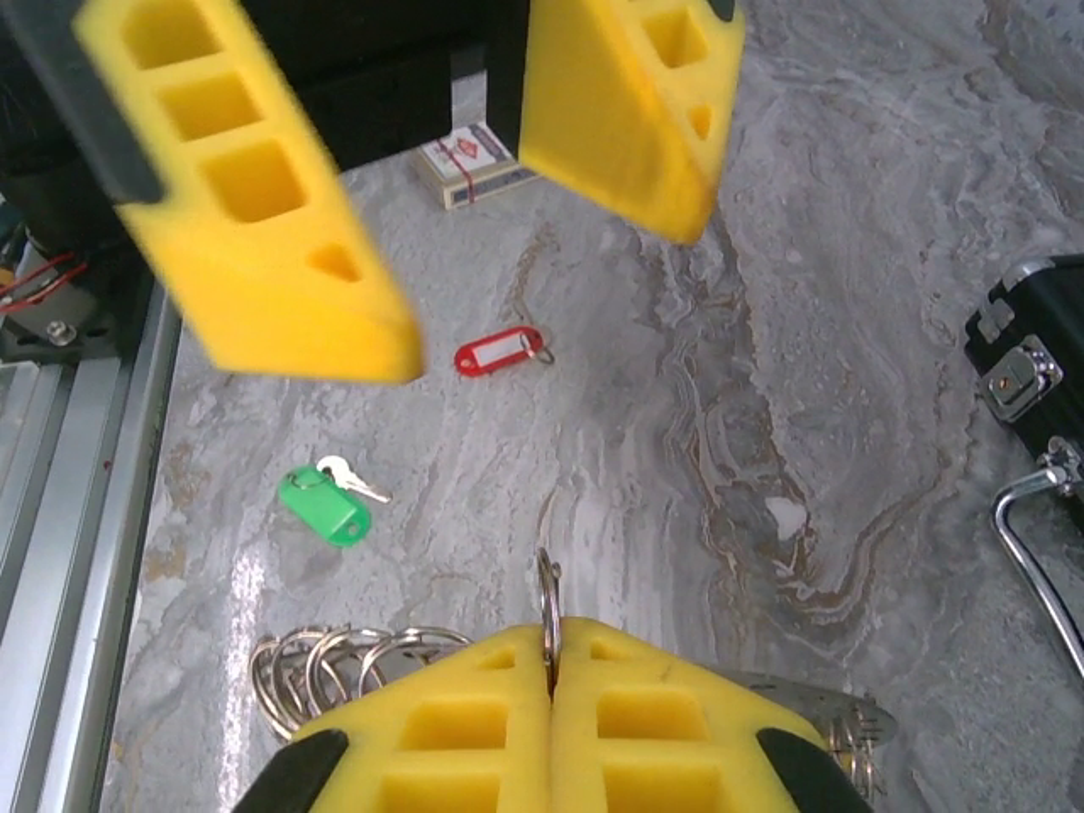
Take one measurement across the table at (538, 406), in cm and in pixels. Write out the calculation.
Physical size: about 42.5 cm
Opposite edges: (170, 406), (984, 406)
Size in the image = 984 - 170 = 814 px
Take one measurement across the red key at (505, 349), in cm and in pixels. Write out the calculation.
Physical size: about 4.9 cm
Opposite edges: (455, 361), (544, 340)
Size in the image = sqrt((544 - 455)^2 + (361 - 340)^2) = 91 px
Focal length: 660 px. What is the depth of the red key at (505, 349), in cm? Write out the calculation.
Depth = focal length * physical size / size in the image = 660 * 4.9 / 91 = 35.5 cm
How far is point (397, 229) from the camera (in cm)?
41.7
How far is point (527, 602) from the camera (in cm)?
28.4
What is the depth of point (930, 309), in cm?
38.5
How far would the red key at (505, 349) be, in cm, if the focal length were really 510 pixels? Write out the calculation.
Depth = focal length * physical size / size in the image = 510 * 4.9 / 91 = 27.5 cm
